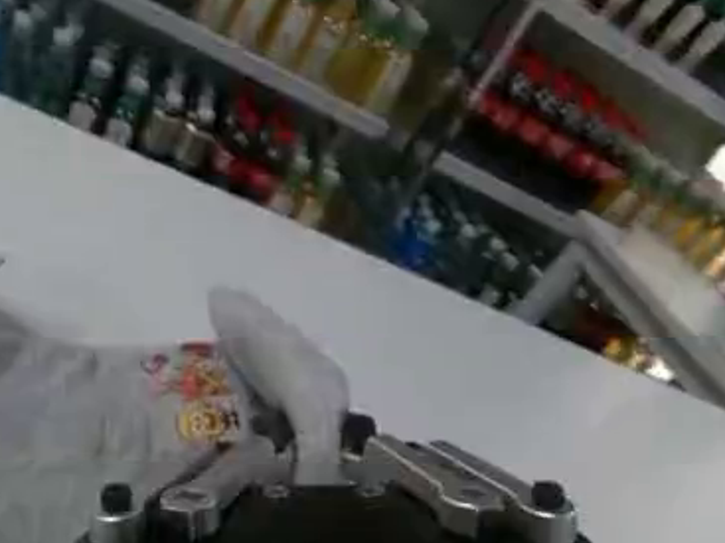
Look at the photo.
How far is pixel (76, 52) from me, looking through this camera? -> roughly 114.8 cm
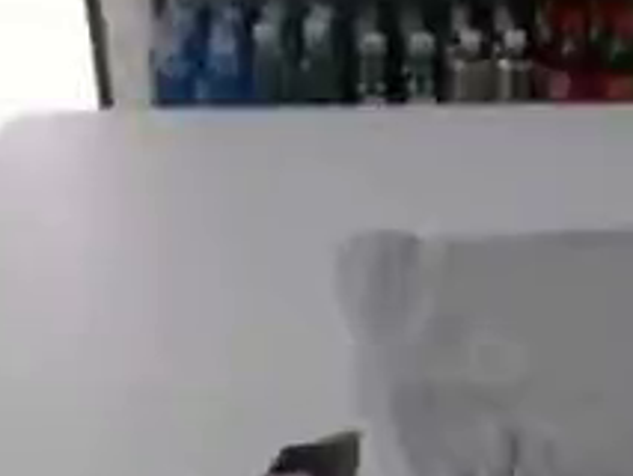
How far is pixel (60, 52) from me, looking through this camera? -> roughly 211.3 cm
